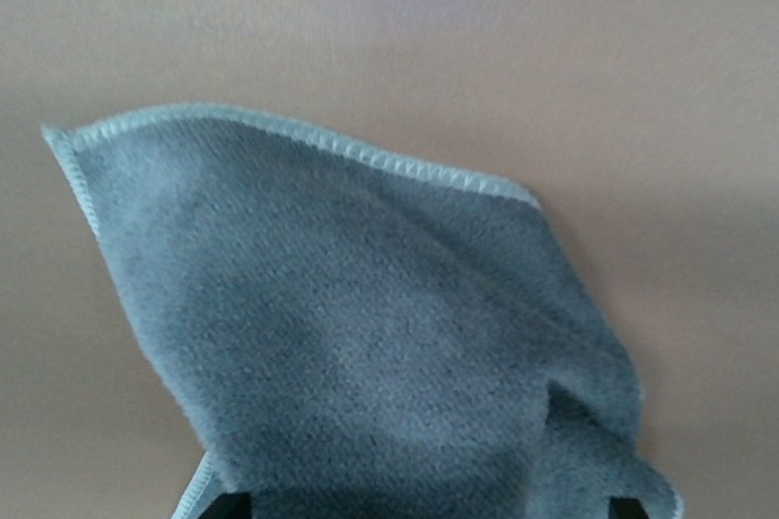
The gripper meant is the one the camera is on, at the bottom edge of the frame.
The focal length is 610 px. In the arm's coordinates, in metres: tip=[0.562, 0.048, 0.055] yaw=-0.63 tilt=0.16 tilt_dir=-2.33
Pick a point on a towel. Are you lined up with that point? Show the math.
Towel: at (386, 354)
Spot straight below the gripper: (435, 511)
Error right in the picture ≈ -0.012 m
Error up in the picture ≈ 0.043 m
Picture right, in the arm's axes = (cos(yaw), sin(yaw)) = (cos(-0.63), sin(-0.63)) = (0.808, -0.589)
Picture up, in the arm's axes = (-sin(yaw), cos(yaw)) = (0.589, 0.808)
Move = error right × picture right + error up × picture up = -0.012 × (0.808, -0.589) + 0.043 × (0.589, 0.808) = (0.016, 0.042) m
New position = tip + move = (0.562, 0.048) + (0.016, 0.042) = (0.578, 0.090) m
Distance to move = √(0.016² + 0.042²) = 0.045 m
Lined up (within 0.02 m)? 0.045 ≥ 0.02, so no
